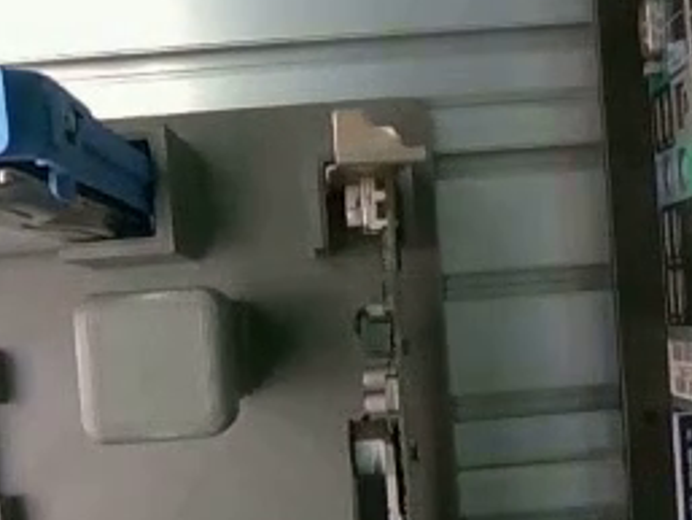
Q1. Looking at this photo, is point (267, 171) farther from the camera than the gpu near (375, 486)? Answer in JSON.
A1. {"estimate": true}

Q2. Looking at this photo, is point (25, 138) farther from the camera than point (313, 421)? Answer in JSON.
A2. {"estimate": false}

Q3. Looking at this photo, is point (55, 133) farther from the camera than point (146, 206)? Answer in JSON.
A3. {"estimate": false}

